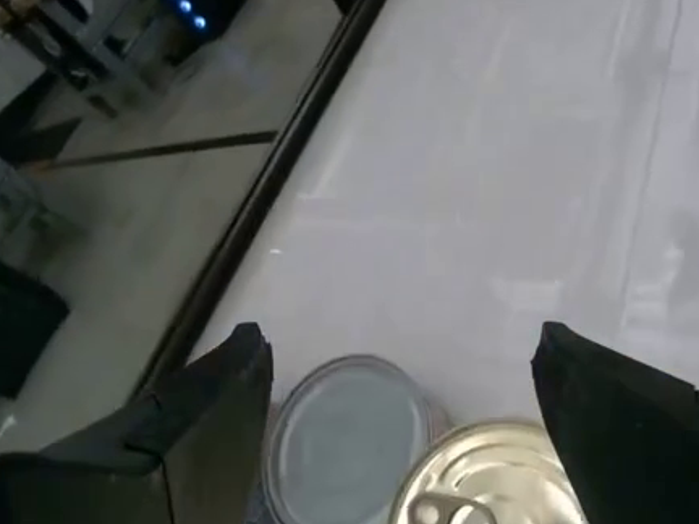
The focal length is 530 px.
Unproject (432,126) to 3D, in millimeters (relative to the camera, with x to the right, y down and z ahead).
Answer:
(59, -95, 368)

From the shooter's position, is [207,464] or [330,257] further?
[330,257]

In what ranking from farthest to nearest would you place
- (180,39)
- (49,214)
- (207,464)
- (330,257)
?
(180,39), (49,214), (330,257), (207,464)

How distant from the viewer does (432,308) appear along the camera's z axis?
28.6 centimetres

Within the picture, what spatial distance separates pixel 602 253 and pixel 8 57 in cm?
471.1

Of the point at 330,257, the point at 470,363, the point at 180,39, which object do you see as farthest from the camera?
the point at 180,39

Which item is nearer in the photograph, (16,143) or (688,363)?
(688,363)

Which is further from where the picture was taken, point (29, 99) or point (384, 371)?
point (29, 99)

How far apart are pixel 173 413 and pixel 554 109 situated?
12.22 inches

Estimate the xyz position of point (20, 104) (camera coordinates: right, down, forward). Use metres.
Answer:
(-2.523, -1.209, 3.986)

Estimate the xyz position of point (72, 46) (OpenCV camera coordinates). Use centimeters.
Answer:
(-173.7, -135.2, 325.5)

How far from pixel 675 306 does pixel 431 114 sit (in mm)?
217

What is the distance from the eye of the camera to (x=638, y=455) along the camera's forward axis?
0.072 metres

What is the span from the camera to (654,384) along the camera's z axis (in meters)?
0.076

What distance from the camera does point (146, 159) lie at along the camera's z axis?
2.881 meters

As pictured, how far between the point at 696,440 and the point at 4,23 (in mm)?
4016

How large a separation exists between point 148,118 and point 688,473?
349.7cm

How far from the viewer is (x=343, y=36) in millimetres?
487

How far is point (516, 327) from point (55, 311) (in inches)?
103.42

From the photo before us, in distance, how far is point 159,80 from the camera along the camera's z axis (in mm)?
3492

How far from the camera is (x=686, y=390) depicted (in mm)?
73

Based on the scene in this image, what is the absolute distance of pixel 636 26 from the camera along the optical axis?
31.7 cm

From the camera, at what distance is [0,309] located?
7.515ft
